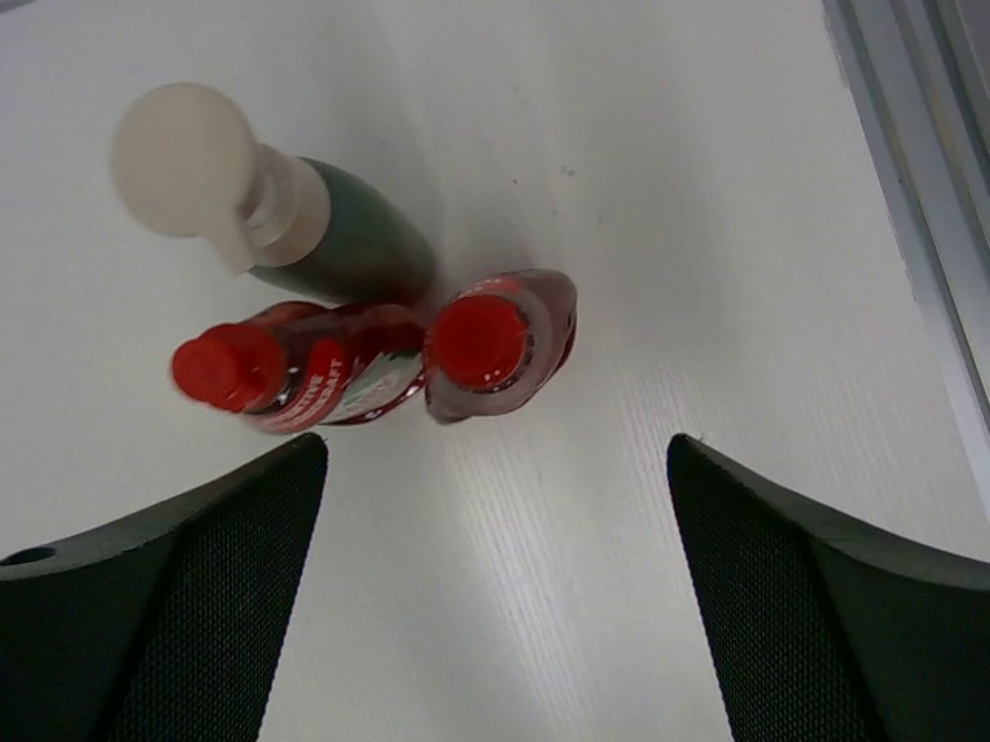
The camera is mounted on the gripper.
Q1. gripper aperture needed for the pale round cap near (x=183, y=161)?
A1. Somewhere near 1.8 inches.

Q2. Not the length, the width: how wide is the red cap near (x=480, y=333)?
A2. Somewhere near 1.1 inches.

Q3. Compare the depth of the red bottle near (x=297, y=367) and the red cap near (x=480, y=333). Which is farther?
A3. The red bottle sits farther back.

